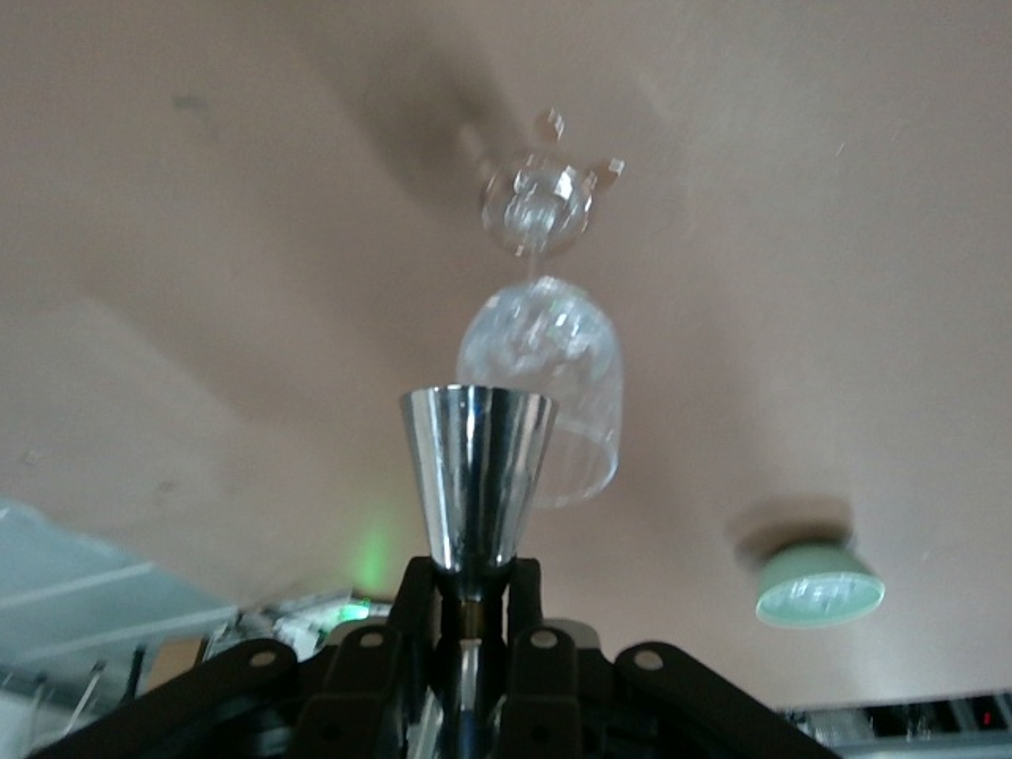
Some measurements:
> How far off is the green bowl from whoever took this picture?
~68.0 cm
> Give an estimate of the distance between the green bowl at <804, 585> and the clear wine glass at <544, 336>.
~56.4 cm
